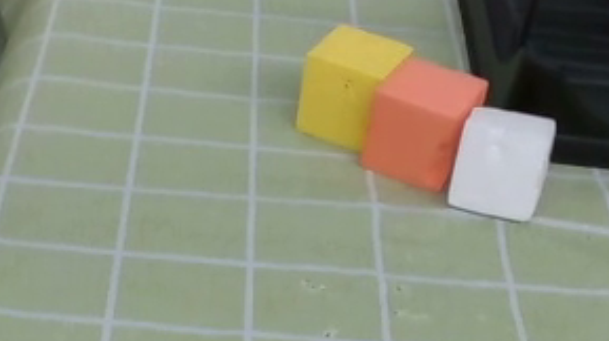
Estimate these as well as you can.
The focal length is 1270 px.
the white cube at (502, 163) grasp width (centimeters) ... 3.5
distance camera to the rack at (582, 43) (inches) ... 23.0
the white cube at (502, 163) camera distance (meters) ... 0.489
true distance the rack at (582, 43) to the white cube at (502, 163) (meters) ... 0.130
